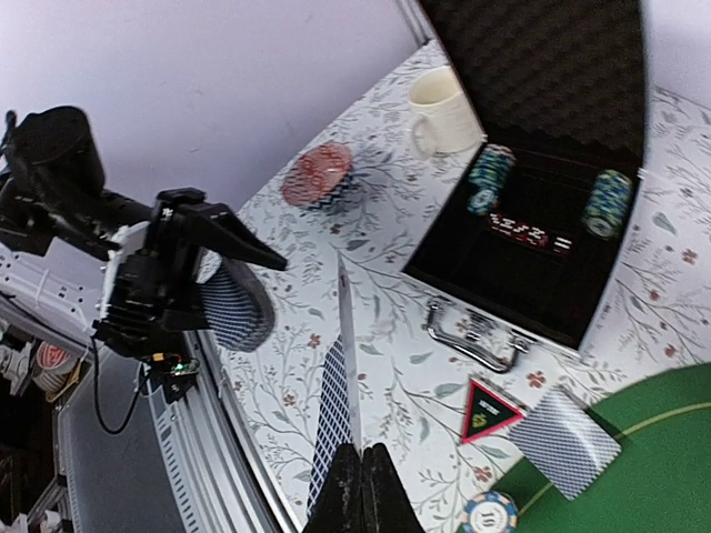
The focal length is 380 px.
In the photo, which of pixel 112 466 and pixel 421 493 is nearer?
pixel 421 493

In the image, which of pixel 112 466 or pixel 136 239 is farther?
pixel 112 466

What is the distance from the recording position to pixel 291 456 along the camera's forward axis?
379 millimetres

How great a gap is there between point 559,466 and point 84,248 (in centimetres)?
41.7

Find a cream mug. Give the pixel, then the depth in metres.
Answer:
[444,109], 0.431 metres

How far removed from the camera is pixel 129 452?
50.7 cm

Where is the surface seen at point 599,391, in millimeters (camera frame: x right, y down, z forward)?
(208, 109, 267)

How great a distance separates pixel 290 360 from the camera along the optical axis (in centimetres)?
44.8

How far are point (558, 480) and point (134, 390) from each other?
656 mm

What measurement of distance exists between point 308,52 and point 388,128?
0.796ft

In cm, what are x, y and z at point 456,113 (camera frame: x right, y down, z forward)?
(12.3, -18.7, 43.6)

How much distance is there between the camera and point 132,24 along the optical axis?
45.7 cm

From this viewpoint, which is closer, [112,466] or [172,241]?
[172,241]

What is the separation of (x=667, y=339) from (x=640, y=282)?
61 millimetres

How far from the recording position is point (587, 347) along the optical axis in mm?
292

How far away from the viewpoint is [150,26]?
0.474 metres

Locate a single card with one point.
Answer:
(350, 355)

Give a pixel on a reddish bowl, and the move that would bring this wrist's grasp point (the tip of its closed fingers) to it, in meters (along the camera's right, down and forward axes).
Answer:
[317,174], offset (-0.063, -0.190, 0.478)

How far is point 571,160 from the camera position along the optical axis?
347 mm

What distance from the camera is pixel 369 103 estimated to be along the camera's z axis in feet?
2.161
